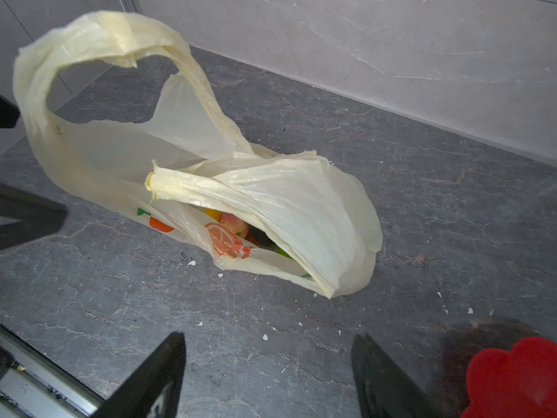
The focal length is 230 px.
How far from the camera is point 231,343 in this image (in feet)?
1.108

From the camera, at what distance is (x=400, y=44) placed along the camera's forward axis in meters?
0.513

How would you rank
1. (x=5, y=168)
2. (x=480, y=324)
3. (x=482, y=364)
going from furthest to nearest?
(x=5, y=168) > (x=480, y=324) > (x=482, y=364)

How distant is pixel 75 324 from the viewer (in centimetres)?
33.4

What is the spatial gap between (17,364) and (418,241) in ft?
2.118

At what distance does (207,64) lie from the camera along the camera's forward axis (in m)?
0.642

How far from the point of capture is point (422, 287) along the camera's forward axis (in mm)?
396

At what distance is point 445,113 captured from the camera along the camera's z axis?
1.901 feet

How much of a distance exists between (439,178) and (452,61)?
22.9 centimetres

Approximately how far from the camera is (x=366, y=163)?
1.675 ft

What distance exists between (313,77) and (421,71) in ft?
0.824

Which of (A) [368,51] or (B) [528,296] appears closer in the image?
(B) [528,296]

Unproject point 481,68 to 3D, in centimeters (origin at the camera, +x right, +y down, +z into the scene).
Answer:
(41.2, -26.7, 49.3)

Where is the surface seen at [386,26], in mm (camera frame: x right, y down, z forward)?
(225, -357, 499)

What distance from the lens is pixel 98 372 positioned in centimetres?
31.0

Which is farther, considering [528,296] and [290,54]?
[290,54]

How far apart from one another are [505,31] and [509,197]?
289 mm
